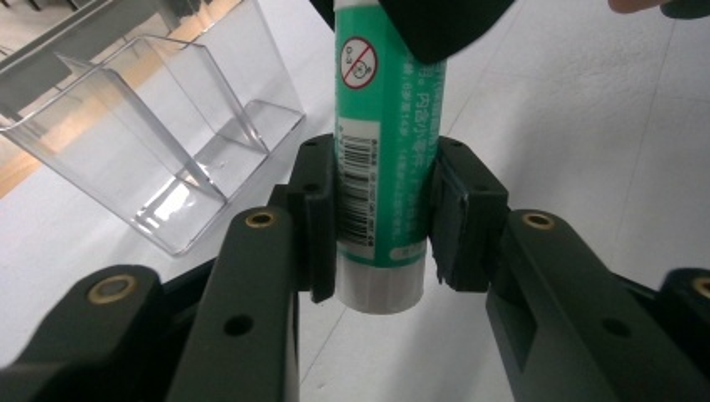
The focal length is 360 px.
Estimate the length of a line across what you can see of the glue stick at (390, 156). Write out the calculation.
Real size ≈ 2.0 cm
Edges: (337, 156), (434, 156)
Size in the image = 434 − 337 = 97 px
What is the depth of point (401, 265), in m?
0.079
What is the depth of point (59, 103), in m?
0.135
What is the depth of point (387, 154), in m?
0.073
